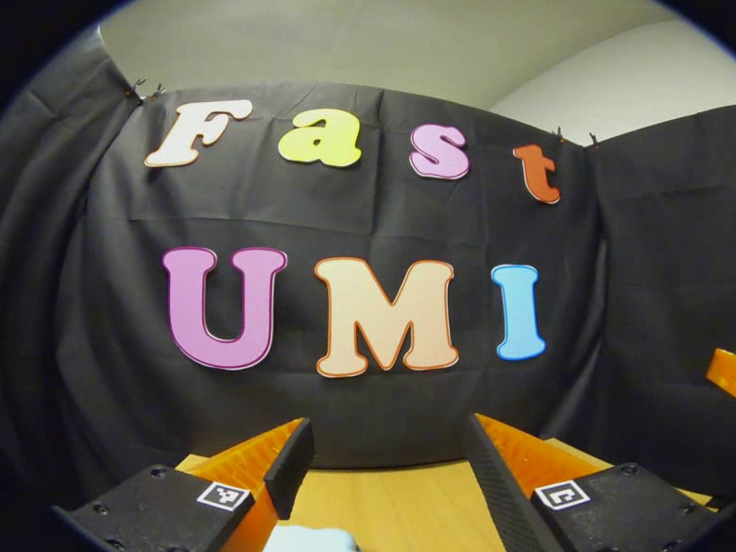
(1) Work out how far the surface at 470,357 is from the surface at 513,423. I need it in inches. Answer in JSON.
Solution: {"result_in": 11}
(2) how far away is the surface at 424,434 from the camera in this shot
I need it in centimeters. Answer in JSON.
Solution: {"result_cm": 63}
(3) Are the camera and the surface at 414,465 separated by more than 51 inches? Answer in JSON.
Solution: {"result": false}
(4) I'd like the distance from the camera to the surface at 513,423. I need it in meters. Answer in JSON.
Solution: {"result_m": 0.67}
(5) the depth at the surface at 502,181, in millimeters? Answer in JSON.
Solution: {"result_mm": 771}
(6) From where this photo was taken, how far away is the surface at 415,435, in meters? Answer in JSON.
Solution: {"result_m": 0.63}
